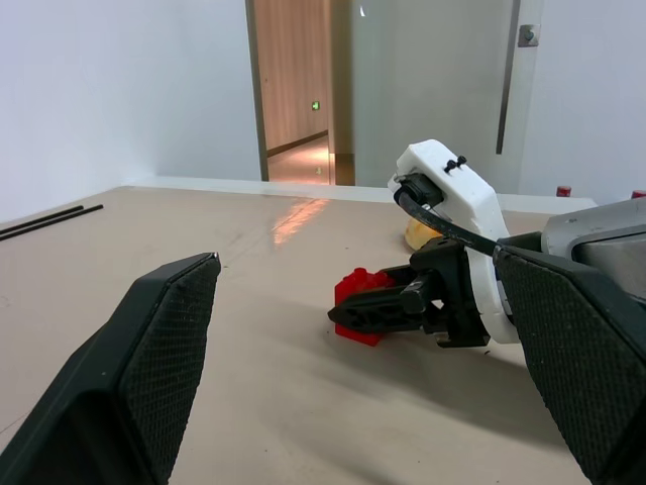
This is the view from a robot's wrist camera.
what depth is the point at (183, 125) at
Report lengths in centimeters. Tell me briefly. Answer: Depth: 84.8cm.
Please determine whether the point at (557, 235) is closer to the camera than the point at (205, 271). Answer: nope
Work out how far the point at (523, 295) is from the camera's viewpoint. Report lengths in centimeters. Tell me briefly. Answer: About 8.8cm from the camera.
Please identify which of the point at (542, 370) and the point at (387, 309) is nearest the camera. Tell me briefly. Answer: Should be the point at (542, 370).
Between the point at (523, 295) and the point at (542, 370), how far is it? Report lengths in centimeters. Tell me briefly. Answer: My estimate is 1.6cm.
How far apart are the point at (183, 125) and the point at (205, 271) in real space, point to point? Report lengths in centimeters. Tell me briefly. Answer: Close to 84.5cm.
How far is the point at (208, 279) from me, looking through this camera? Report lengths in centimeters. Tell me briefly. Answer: It's roughly 9.2cm from the lens.
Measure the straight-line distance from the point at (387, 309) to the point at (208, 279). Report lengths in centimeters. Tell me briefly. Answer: 14.9cm
